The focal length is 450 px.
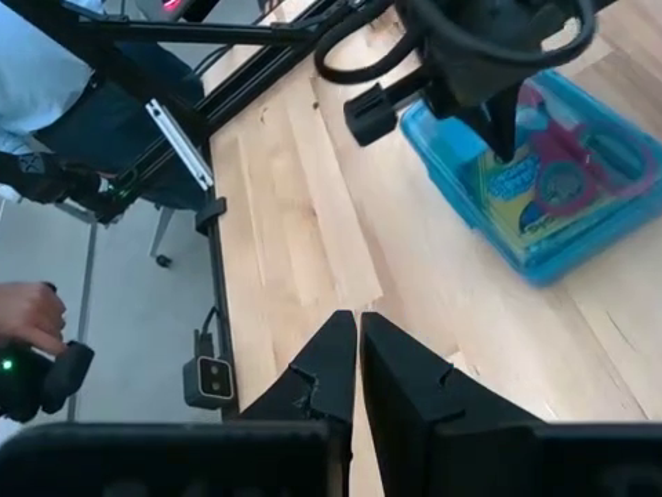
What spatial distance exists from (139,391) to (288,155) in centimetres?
156.3

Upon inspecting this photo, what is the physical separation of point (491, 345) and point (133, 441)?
354 millimetres

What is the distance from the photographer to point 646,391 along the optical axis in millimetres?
290

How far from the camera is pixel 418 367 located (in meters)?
0.076

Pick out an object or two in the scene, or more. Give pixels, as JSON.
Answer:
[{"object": "person", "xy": [4, 82]}]

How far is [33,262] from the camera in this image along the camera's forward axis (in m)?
2.999

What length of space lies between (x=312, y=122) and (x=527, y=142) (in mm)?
304

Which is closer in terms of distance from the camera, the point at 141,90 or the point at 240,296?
the point at 240,296

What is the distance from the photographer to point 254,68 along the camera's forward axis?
70.8 cm

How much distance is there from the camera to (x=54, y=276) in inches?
107.37

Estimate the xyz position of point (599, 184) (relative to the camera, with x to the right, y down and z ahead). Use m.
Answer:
(0.192, -0.046, 0.326)

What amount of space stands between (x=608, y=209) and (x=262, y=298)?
34.8 cm

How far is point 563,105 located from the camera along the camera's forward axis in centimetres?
36.0

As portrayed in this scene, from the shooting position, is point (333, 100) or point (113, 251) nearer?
point (333, 100)

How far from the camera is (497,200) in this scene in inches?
14.28

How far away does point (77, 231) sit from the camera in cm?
279.3

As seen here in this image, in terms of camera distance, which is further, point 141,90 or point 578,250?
point 141,90

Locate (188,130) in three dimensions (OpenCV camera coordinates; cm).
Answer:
(-22.8, -18.8, 71.3)
